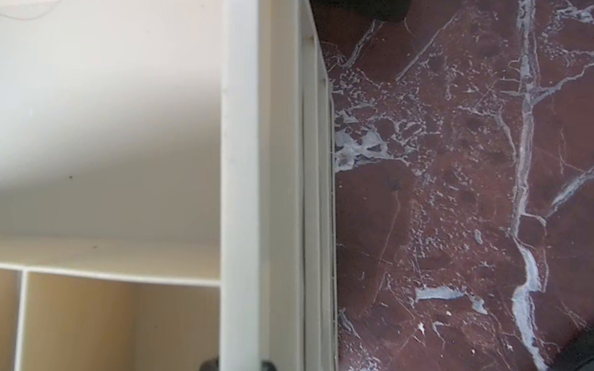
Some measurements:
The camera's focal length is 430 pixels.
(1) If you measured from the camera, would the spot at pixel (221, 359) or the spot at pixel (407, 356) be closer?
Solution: the spot at pixel (221, 359)
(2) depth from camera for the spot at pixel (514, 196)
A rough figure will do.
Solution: approximately 0.36m
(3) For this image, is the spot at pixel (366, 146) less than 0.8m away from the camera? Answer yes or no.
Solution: yes
